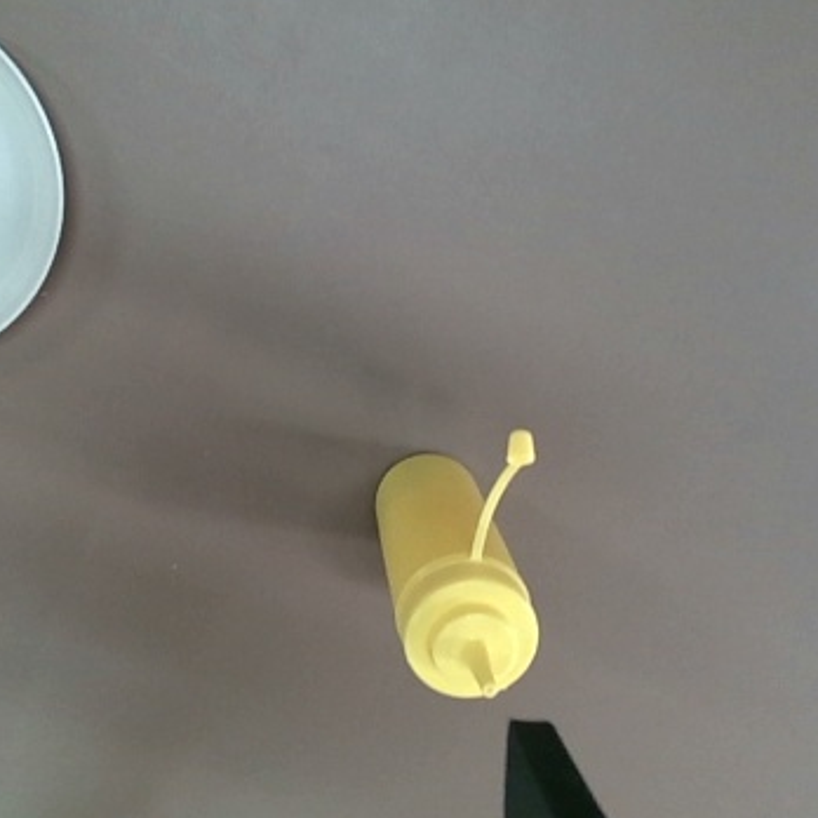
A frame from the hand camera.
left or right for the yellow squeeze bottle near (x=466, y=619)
Right
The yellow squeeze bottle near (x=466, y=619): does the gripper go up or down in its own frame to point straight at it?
Down
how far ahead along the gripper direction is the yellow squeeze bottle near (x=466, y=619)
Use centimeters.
23.2cm
